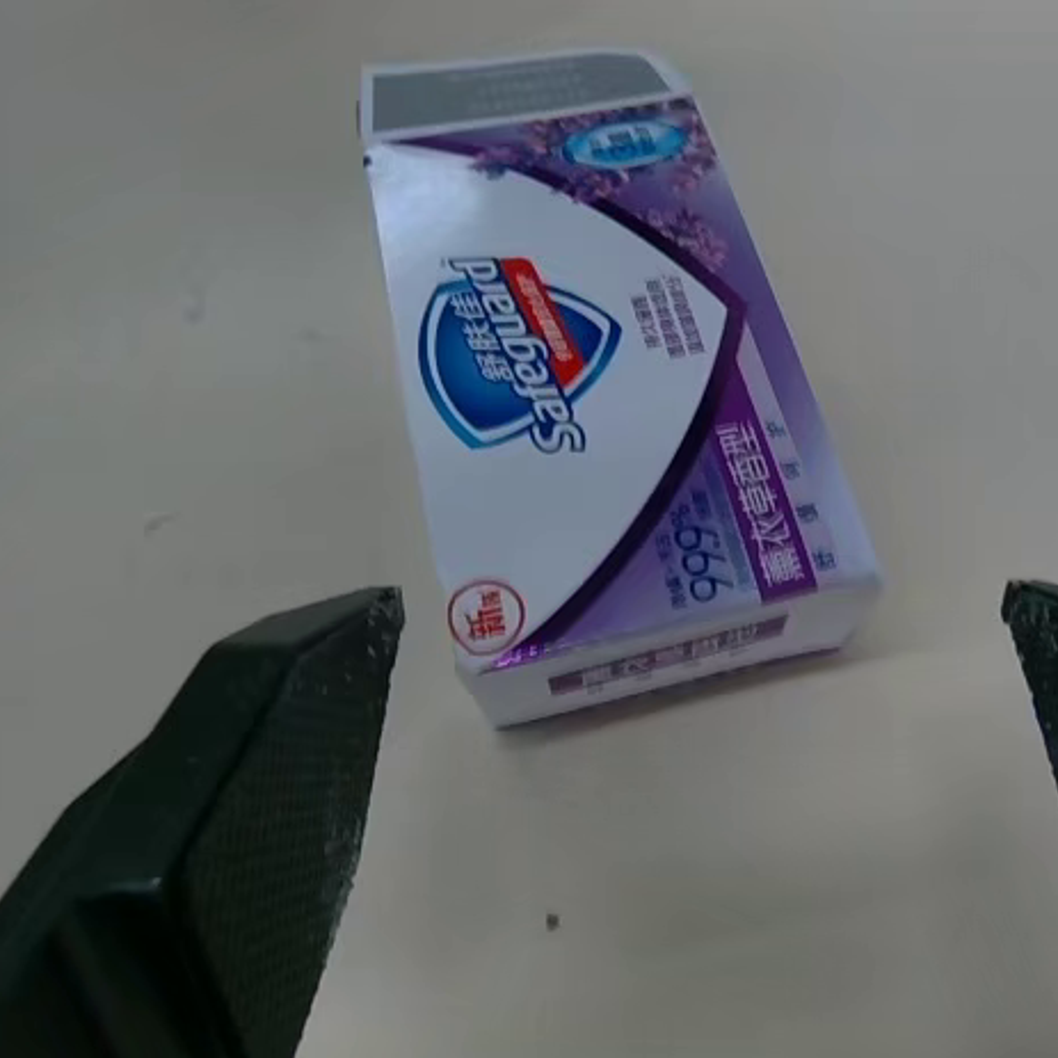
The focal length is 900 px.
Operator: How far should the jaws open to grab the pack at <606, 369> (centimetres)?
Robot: 5.9cm.
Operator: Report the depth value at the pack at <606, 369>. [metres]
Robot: 0.135m.
